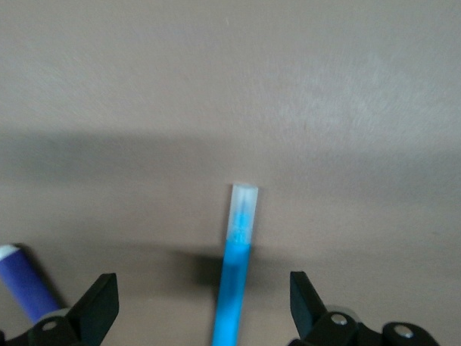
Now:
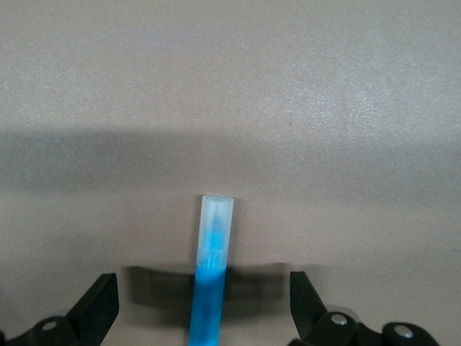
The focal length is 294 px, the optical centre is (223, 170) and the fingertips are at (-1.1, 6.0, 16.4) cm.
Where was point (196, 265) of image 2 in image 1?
[226, 242]
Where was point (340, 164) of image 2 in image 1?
[344, 161]
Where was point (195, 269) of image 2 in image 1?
[225, 246]
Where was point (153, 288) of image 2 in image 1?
[187, 264]
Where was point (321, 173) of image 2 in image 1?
[328, 168]
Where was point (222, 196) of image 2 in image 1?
[248, 185]
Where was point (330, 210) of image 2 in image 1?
[335, 198]
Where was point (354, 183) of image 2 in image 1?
[355, 177]
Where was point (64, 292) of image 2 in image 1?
[105, 264]
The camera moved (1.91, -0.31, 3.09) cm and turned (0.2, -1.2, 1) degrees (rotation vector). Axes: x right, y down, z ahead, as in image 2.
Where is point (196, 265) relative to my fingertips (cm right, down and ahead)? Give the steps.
Match in image 1: (226, 242)
Lens distortion: small
With the camera's turn undone = (226, 242) rotated by (-0.2, 1.2, -1) degrees = (233, 243)
Parallax in x = 233 - 196 = 37 px
Pixels from centre = 233 - 223 = 10 px
Depth = (focal length * move right - pixels from centre * move ahead) / parallax = (294 * 1.91 - 10 * 3.09) / 37 = (561.54 - 30.9) / 37 = 530.64 / 37 = 14.3 cm
Right of the camera = (x - centre x) * depth / focal length = (196 - 223) * 14.3 / 294 = -1.3 cm
Down from the camera = (y - centre y) * depth / focal length = (265 - 170) * 14.3 / 294 = 4.6 cm
Offset = (right, down, depth) - fingertips = (-1.3, 4.6, 14.3) - (-1.1, 6.0, 16.4) = (-0.2, -1.4, -2.1) cm
Between the fingers? maybe
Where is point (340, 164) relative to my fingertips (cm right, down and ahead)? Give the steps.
Match in image 1: (344, 161)
Lens distortion: small
With the camera's turn undone = (344, 161) rotated by (-0.2, 1.2, -1) degrees = (351, 160)
Parallax in x = 351 - 340 = 11 px
Pixels from centre = 351 - 223 = 128 px
Depth = (focal length * move right - pixels from centre * move ahead) / parallax = (294 * 1.91 - 128 * 3.09) / 11 = (561.54 - 395.52) / 11 = 166.02 / 11 = 15.1 cm
Right of the camera = (x - centre x) * depth / focal length = (340 - 223) * 15.1 / 294 = 6.0 cm
Down from the camera = (y - centre y) * depth / focal length = (164 - 170) * 15.1 / 294 = -0.3 cm
Offset = (right, down, depth) - fingertips = (6.0, -0.3, 15.1) - (-1.1, 6.0, 16.4) = (7.1, -6.3, -1.3) cm
Between the fingers? no
